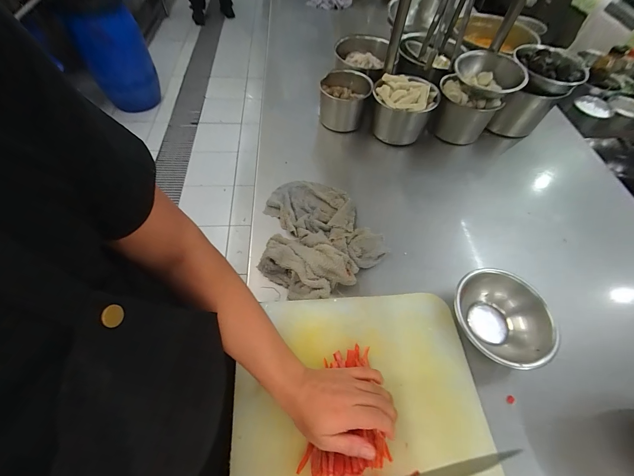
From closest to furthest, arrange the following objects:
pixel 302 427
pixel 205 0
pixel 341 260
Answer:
pixel 302 427, pixel 341 260, pixel 205 0

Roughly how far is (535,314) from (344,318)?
295 millimetres

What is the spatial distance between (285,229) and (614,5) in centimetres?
241.2

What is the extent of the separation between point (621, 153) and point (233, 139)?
6.775 ft

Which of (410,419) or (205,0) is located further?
(205,0)

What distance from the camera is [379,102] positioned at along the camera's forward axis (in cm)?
67.1

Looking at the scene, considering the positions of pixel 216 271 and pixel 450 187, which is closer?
pixel 216 271

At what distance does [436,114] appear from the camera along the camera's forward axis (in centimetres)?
69.7

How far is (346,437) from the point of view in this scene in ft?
1.06

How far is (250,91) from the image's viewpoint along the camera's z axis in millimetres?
2041

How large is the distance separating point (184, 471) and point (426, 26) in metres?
1.29

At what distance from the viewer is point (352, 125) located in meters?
0.74

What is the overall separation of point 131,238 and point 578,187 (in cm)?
87.7

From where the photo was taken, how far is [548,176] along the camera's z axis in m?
0.69

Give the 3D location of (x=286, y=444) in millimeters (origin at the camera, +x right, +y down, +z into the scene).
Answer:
(-39, 266, 369)

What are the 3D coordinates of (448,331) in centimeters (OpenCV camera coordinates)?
(21.3, 15.0, 46.3)

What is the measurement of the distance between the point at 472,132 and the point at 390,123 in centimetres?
21.0

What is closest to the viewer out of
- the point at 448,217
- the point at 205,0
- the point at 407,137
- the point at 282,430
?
the point at 282,430

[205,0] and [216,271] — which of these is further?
[205,0]

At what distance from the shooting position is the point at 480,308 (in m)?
0.50

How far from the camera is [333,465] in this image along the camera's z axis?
347 mm

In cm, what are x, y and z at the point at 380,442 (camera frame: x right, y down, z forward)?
(8.0, 25.9, 36.3)

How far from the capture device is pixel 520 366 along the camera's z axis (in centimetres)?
41.3
